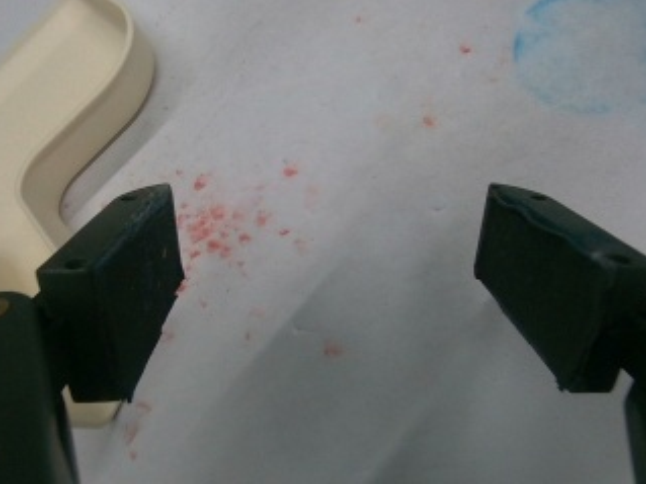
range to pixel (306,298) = 124 mm.
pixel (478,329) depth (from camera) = 110 mm.
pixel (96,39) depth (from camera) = 192 mm.
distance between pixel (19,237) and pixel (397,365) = 146 mm.
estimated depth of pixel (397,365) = 112 mm.
